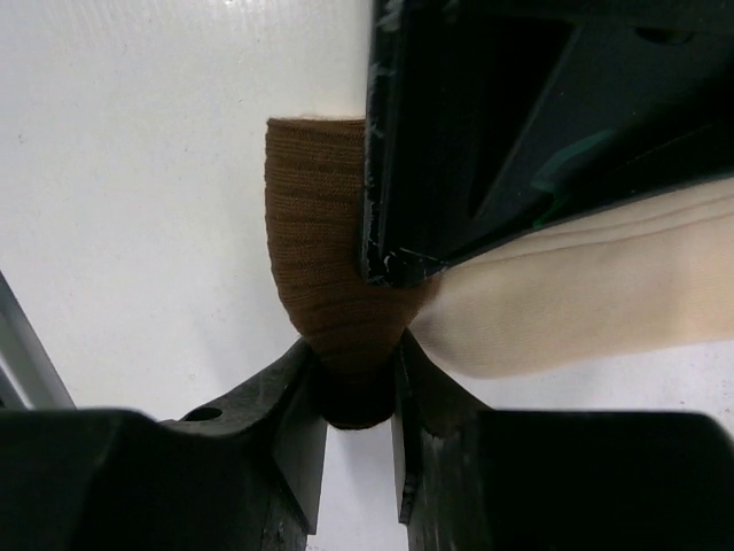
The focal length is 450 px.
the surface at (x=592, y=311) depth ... 15.1 centimetres
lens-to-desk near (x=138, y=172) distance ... 13.7 centimetres
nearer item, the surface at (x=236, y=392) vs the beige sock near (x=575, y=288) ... The surface at (x=236, y=392)
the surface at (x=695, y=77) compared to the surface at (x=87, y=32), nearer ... The surface at (x=695, y=77)
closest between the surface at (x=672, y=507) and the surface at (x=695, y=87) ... The surface at (x=672, y=507)
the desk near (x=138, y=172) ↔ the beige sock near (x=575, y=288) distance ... 14.3 centimetres
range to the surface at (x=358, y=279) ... 11.6 centimetres
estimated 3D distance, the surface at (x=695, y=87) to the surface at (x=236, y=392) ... 9.5 centimetres
